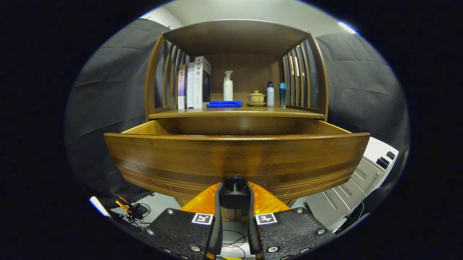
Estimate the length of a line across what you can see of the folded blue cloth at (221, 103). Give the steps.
True span ≈ 14.3 cm
Opposite edges: (208, 104), (242, 103)
Span in the image = √((242 − 208)² + (104 − 103)²) = 34 px
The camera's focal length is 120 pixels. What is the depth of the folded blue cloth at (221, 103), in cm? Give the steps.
Distance from the camera = focal length × true span / span in the image = 120 × 14.3 / 34 = 50.5 cm
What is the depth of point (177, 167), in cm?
14.5
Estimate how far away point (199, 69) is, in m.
0.40
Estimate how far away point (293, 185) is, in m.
0.15
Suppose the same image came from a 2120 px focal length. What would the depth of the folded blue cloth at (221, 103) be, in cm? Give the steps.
Distance from the camera = focal length × true span / span in the image = 2120 × 14.3 / 34 = 891.6 cm
